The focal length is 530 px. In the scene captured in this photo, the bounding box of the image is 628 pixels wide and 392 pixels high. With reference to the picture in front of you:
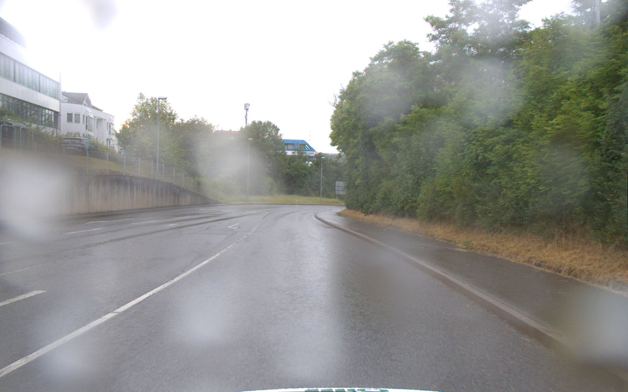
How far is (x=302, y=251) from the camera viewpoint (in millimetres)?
14657

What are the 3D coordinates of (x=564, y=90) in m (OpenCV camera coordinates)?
(5.86, -2.34, 12.63)

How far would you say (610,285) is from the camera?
28.3ft

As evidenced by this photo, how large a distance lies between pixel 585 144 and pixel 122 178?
1106 inches

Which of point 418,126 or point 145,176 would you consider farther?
point 145,176

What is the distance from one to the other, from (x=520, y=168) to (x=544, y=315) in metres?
7.82

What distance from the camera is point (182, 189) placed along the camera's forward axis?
45.2m

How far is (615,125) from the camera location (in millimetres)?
9634

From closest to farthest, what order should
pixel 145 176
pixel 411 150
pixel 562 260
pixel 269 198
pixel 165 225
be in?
pixel 562 260 → pixel 165 225 → pixel 411 150 → pixel 145 176 → pixel 269 198

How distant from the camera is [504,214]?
1497 cm

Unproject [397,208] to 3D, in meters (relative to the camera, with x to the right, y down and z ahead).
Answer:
(4.00, 0.76, 26.87)

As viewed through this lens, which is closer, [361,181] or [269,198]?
[361,181]

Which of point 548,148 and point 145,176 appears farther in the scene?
point 145,176

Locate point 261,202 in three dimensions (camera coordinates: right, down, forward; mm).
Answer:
(-7685, 1165, 70580)

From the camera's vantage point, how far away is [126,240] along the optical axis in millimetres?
16544

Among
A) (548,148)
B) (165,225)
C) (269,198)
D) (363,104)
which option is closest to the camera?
(548,148)

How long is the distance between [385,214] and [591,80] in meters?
19.5

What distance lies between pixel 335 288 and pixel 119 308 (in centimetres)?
333

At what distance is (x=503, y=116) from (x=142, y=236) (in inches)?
489

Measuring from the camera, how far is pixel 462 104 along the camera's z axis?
20363 mm

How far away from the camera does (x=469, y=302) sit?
7.69m

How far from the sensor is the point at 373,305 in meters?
7.32

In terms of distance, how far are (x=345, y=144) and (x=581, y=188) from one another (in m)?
35.5
